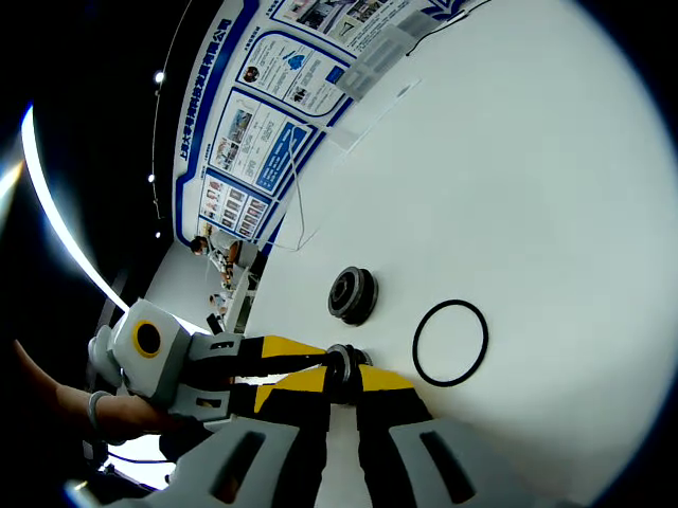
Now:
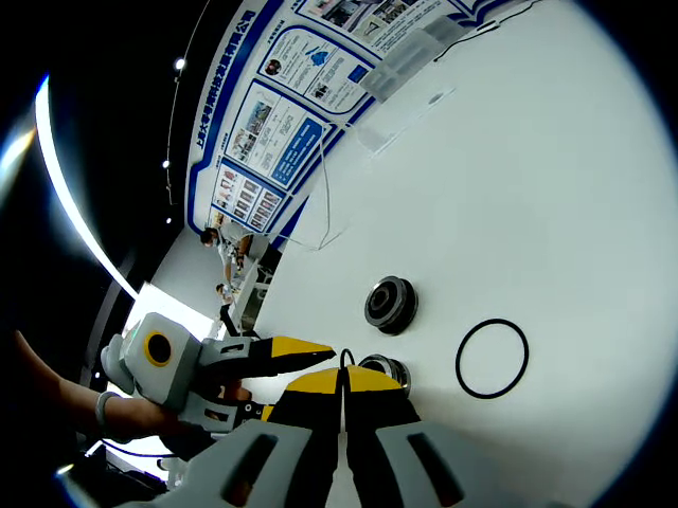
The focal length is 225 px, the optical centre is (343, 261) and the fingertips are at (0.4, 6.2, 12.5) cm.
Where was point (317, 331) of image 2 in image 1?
[298, 331]
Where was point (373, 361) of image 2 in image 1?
[334, 351]
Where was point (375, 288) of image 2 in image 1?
[337, 280]
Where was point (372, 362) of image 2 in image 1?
[334, 352]
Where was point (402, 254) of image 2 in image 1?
[365, 246]
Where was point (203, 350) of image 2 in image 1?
[193, 344]
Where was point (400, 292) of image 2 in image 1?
[358, 282]
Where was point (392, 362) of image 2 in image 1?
[353, 351]
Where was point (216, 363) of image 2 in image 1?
[206, 359]
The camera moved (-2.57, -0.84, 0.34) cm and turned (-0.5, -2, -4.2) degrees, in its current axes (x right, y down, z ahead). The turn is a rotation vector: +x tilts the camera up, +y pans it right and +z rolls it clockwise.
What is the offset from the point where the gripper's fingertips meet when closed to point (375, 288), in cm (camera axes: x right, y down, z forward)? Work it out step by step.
In image 1: (337, 280)
Lens distortion: small
With the camera's turn undone = (337, 280) rotated by (0.5, 2, 4.2) degrees = (344, 278)
Shift in x = 344 - 375 = -31 px
Pixels from centre = 344 - 343 = 1 px
Depth = (focal length * move right - pixels from centre * move ahead) / shift = (225 * (-2.57) - 1 * 0.34) / (-31) = (-578.25 - 0.34) / (-31) = -578.59 / (-31) = 18.7 cm
Right of the camera = (x - centre x) * depth / focal length = (375 - 343) * 18.7 / 225 = 2.7 cm
Down from the camera = (y - centre y) * depth / focal length = (288 - 261) * 18.7 / 225 = 2.2 cm
Offset = (right, down, depth) - fingertips = (2.7, 2.2, 18.7) - (0.4, 6.2, 12.5) = (2.3, -4.0, 6.2) cm
Between the fingers? no
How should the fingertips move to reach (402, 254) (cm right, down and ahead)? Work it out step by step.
In image 1: (365, 246)
Lens distortion: small
With the camera's turn undone = (365, 246) rotated by (0.5, 2, 4.2) degrees = (374, 246)
Shift in x = 374 - 402 = -28 px
Pixels from centre = 374 - 343 = 31 px
Depth = (focal length * move right - pixels from centre * move ahead) / shift = (225 * (-2.57) - 31 * 0.34) / (-28) = (-578.25 - 10.54) / (-28) = -588.79 / (-28) = 21.0 cm
Right of the camera = (x - centre x) * depth / focal length = (402 - 343) * 21.0 / 225 = 5.5 cm
Down from the camera = (y - centre y) * depth / focal length = (254 - 261) * 21.0 / 225 = -0.7 cm
Offset = (right, down, depth) - fingertips = (5.5, -0.7, 21.0) - (0.4, 6.2, 12.5) = (5.1, -6.9, 8.5) cm
Between the fingers? no
